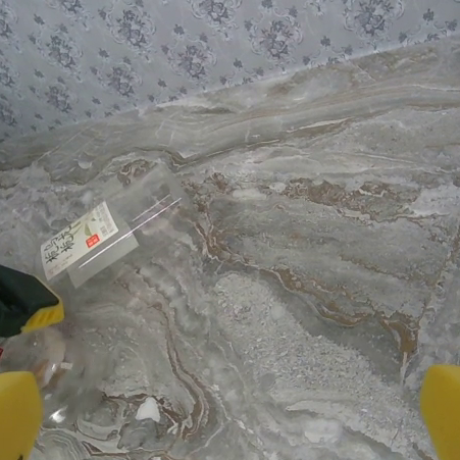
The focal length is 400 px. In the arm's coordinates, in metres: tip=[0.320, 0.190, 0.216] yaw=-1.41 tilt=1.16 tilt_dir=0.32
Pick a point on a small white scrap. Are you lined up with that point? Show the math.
Small white scrap: at (148, 410)
Spot straight below the gripper: below the image
Gap right in the image ≈ -0.141 m
Gap up in the image ≈ 0.062 m
Image right, in the arm's axes = (cos(yaw), sin(yaw)) = (cos(-1.41), sin(-1.41)) = (0.160, -0.987)
Image up, in the arm's axes = (-sin(yaw), cos(yaw)) = (0.987, 0.160)
Move = gap right × image right + gap up × image up = -0.141 × (0.160, -0.987) + 0.062 × (0.987, 0.160) = (0.039, 0.149) m
Goal = tip + move = (0.320, 0.190) + (0.039, 0.149) = (0.359, 0.339) m
Length of the move = √(0.039² + 0.149²) = 0.154 m
Lined up (within 0.02 m)? 0.154 ≥ 0.02, so no
